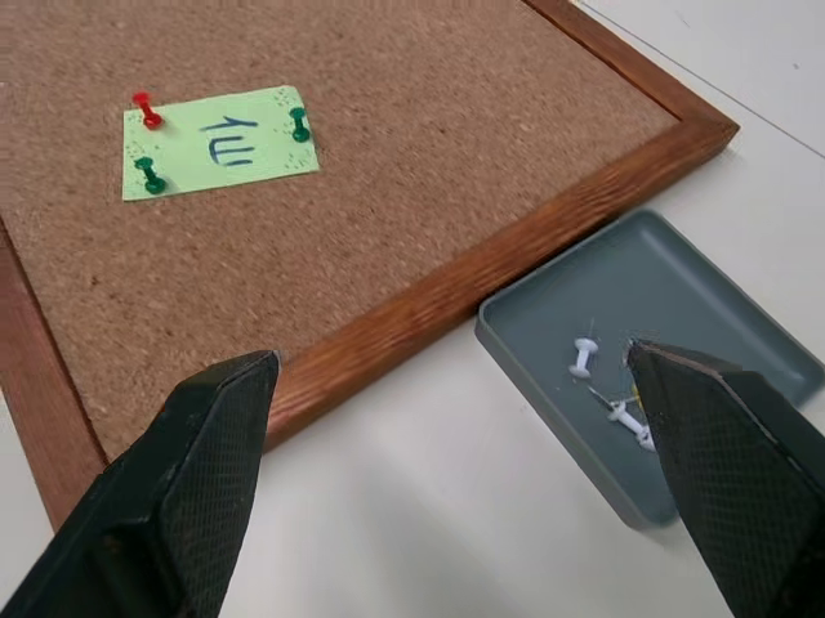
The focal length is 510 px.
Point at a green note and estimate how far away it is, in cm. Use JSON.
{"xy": [227, 140], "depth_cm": 21.2}
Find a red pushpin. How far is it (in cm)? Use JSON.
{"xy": [152, 119], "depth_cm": 21.2}
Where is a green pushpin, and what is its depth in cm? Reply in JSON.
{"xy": [156, 183], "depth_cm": 19.8}
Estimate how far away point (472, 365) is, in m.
0.186
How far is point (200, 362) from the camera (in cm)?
16.9
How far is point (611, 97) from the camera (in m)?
0.240
